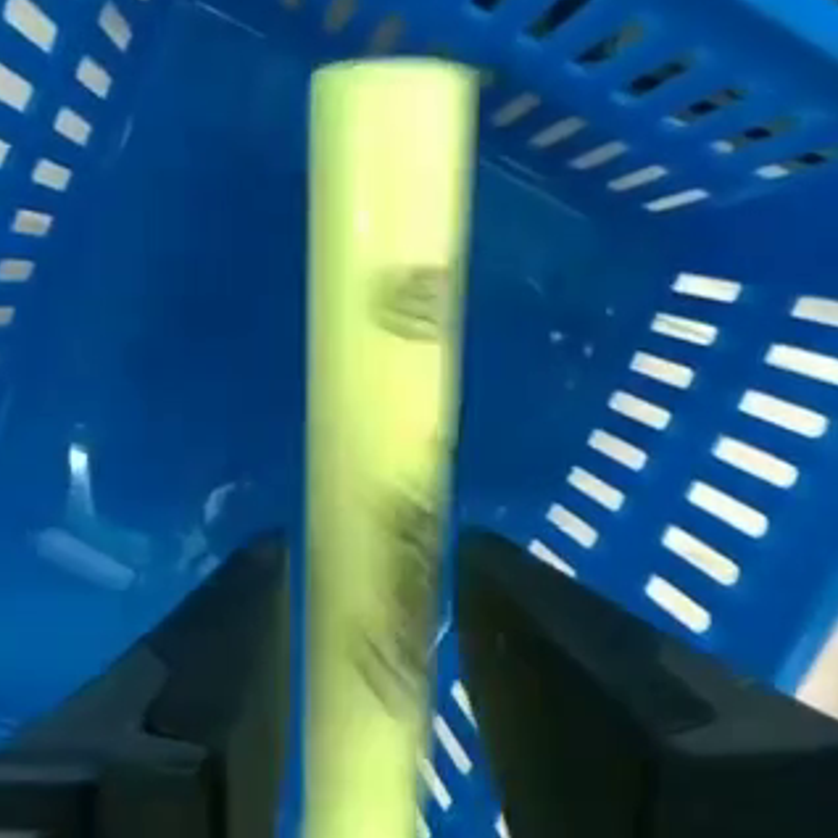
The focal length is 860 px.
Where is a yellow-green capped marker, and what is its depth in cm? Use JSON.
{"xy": [378, 354], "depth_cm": 9.5}
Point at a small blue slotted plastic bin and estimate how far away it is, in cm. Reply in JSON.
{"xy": [25, 433], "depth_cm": 14.3}
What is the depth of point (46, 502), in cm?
14.6
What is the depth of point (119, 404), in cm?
14.3
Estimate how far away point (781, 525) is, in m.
0.11
